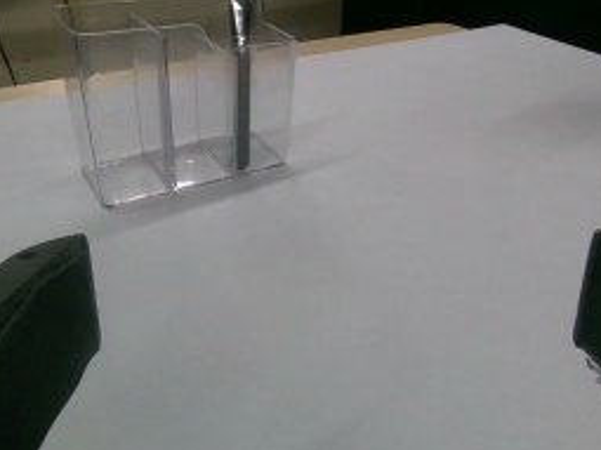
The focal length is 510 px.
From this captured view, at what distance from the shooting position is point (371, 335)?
9.13 inches

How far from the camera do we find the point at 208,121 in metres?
0.297

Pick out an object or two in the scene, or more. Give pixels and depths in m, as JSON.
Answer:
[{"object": "upright brush", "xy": [241, 53], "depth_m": 0.286}, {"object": "holder", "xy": [175, 102], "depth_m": 0.279}]

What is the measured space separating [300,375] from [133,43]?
0.178m

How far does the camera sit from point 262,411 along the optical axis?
0.197m

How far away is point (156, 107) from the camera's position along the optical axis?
275 mm

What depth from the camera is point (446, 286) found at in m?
0.264

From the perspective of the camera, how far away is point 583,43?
1125 mm

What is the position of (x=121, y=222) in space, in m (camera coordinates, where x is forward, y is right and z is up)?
(0.287, -0.102, 0.001)

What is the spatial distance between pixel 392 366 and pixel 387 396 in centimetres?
1.6

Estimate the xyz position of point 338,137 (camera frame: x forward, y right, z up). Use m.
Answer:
(0.394, 0.029, 0.067)

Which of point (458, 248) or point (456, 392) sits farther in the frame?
point (458, 248)

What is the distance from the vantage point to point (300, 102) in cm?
44.7

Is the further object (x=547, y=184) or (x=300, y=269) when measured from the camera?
(x=547, y=184)

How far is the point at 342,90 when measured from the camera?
0.473 meters

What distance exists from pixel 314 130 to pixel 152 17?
0.490ft

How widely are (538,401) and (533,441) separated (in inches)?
0.79

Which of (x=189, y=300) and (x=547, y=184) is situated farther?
(x=547, y=184)
